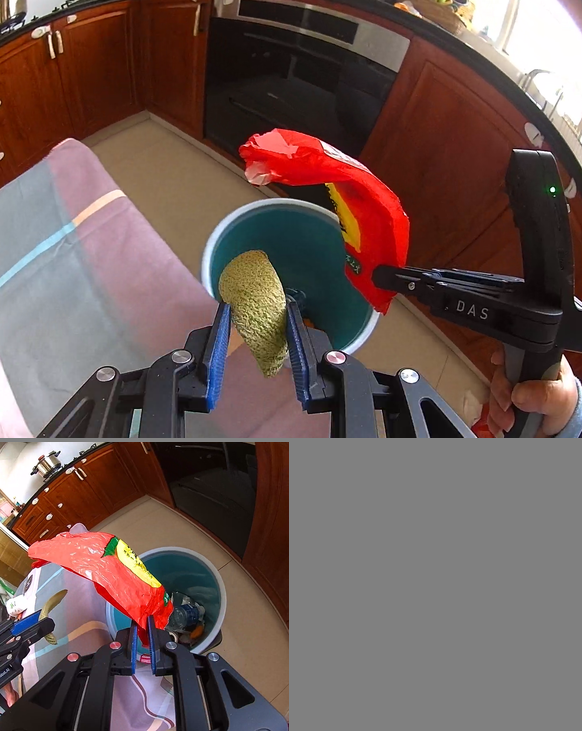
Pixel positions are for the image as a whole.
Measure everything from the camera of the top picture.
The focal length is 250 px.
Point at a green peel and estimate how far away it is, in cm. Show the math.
Position in the image: (257, 293)
Opposite edges: (234, 326), (285, 299)
Apparent size = sqrt((285 - 234)^2 + (326 - 299)^2) = 58 px
Actual size ≈ 2.8 cm
Depth = focal length * actual size / apparent size = 250 * 2.8 / 58 = 12.1 cm
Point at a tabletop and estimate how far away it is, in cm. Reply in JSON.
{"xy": [61, 269], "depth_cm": 19.3}
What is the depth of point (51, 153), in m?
0.284
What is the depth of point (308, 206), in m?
0.352
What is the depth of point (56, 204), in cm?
23.4
